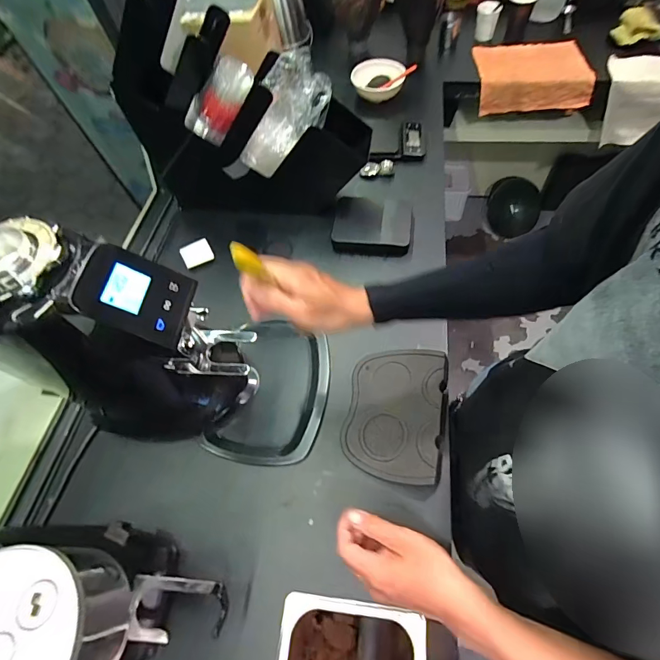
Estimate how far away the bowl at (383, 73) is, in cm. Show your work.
Endpoints: (350, 81), (402, 81)
True size ≈ 14.2 cm
Size in pixels = 402 - 350 = 52 px
Focal length ≈ 380 px
Depth = focal length * true size / size in pixels = 380 * 14.2 / 52 = 103.8 cm
